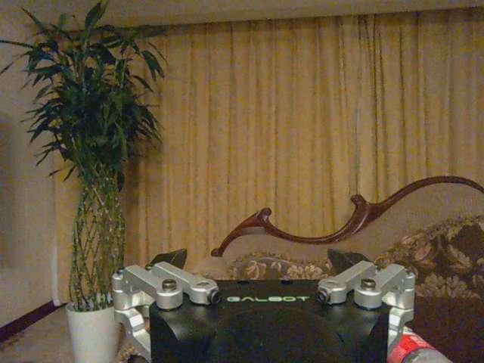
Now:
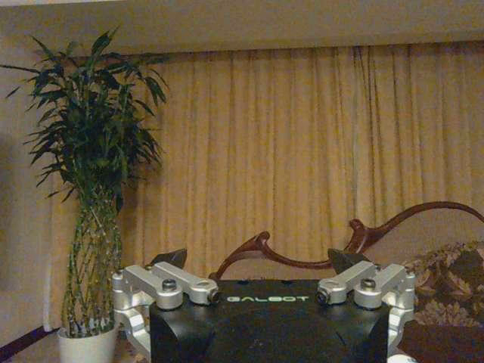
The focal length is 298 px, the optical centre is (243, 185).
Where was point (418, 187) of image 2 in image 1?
[422, 162]
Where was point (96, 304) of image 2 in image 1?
[102, 279]
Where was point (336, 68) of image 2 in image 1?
[340, 39]
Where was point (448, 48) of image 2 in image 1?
[460, 16]
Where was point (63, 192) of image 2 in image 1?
[64, 170]
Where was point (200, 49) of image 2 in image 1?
[199, 20]
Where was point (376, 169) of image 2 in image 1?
[380, 143]
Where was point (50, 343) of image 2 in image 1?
[60, 317]
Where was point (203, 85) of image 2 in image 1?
[202, 59]
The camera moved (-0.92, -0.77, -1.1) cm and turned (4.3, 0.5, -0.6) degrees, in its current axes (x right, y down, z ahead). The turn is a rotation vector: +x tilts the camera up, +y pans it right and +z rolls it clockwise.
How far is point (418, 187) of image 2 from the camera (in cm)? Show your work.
In image 1: (422, 162)
Lens distortion: small
With the camera's turn undone = (422, 162) rotated by (-4.3, -0.5, 0.6) degrees = (418, 186)
Parallax in y = 186 − 187 = -1 px, too small to triangulate
Depth by eye ≈ 229.9 cm
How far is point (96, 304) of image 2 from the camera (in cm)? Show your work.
In image 1: (102, 279)
Lens distortion: small
With the camera's turn undone = (102, 279) rotated by (-4.3, -0.5, 0.6) degrees = (94, 303)
Parallax in x = 94 − 96 = -2 px, too small to triangulate
Depth by eye ≈ 182.5 cm
